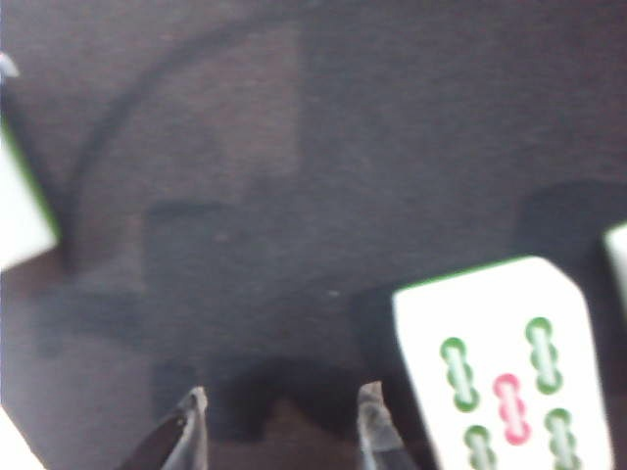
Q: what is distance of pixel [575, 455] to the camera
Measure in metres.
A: 0.088 metres.
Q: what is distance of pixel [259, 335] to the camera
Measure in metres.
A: 0.113 metres.
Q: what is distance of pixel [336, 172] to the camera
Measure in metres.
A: 0.100 metres.
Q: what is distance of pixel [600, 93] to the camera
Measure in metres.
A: 0.090 metres.
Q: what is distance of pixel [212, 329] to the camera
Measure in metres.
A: 0.114 metres.
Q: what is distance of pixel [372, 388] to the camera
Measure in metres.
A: 0.111 metres.
